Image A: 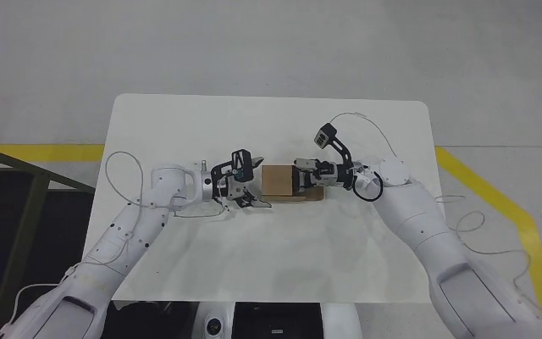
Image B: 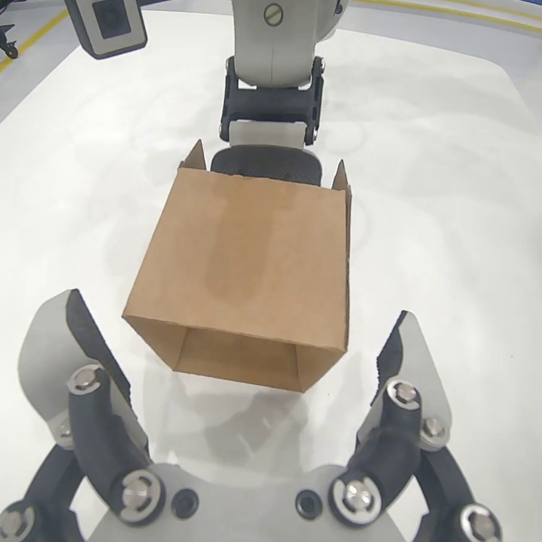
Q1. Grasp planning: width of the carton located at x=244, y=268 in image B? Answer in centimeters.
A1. 8.2 cm

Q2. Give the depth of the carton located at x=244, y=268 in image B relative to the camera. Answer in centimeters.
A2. 11.5 cm

